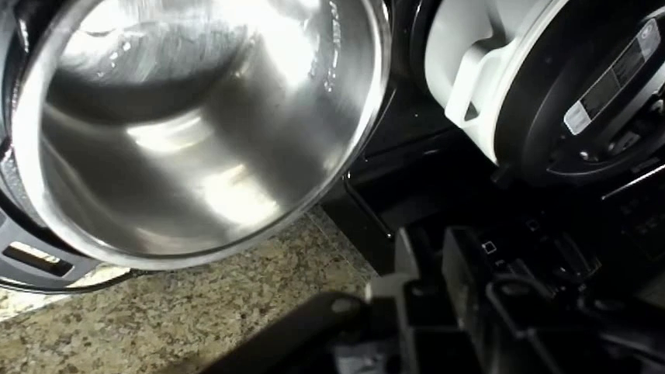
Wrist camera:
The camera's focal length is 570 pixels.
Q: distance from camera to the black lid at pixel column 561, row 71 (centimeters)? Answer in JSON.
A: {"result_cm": 46.1}
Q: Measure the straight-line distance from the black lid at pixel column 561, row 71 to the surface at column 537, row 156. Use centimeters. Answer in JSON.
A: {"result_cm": 8.4}
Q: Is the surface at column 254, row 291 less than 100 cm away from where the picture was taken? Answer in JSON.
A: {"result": true}
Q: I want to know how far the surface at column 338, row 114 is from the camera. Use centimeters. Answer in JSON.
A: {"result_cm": 36.7}
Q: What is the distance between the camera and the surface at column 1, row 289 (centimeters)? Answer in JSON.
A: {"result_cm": 54.4}
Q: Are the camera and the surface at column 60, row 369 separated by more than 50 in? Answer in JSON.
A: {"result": false}
